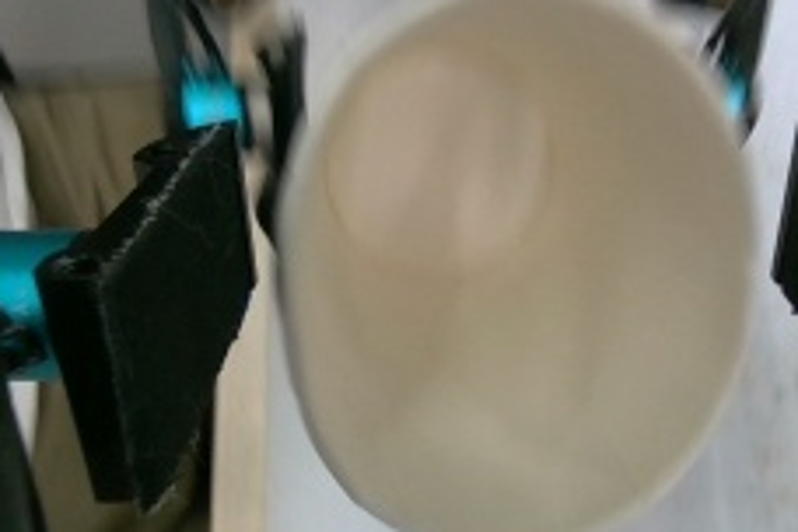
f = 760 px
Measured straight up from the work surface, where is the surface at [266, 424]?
0.000 meters
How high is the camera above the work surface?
0.226 meters
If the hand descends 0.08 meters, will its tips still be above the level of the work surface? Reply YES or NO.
YES
